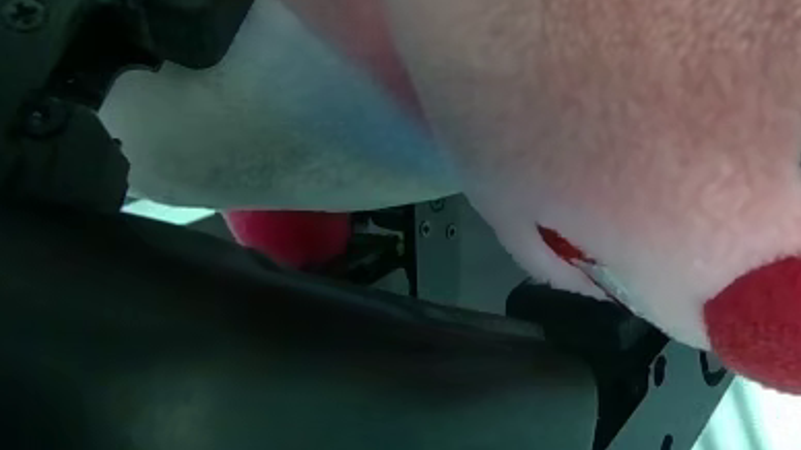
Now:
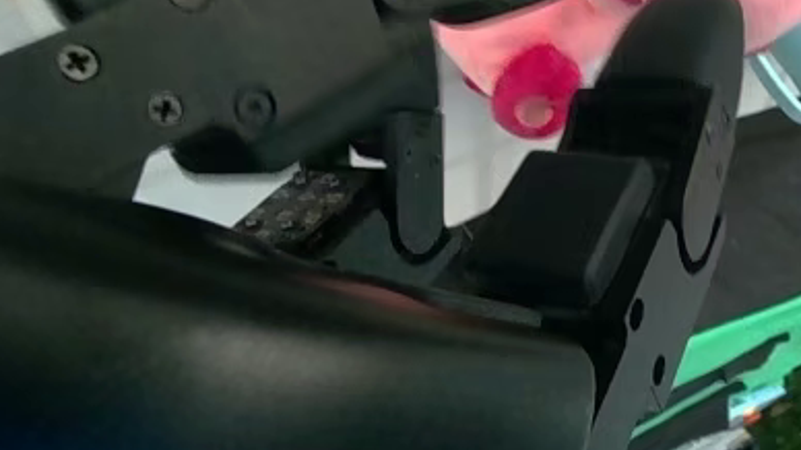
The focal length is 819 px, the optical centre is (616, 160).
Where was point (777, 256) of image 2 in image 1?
out of view
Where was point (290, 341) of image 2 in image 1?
on the gripper
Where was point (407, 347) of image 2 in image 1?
on the gripper
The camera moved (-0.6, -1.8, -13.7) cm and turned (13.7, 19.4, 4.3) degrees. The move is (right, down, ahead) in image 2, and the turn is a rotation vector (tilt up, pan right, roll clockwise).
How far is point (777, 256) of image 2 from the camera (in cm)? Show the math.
In image 1: out of view, so can't triangulate
Depth by eye ≈ 99.1 cm
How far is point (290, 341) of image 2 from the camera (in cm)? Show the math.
In image 1: it moves with the camera, so can't triangulate
Depth by eye ≈ 5.8 cm
